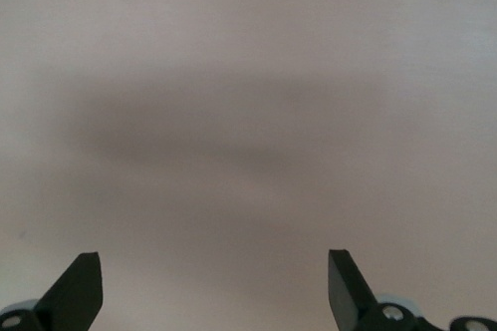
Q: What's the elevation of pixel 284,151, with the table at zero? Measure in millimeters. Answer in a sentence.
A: Its height is 0mm.
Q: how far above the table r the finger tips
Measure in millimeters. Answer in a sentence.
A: I'd estimate 342mm.
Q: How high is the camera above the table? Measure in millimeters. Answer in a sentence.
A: It's 480mm up.
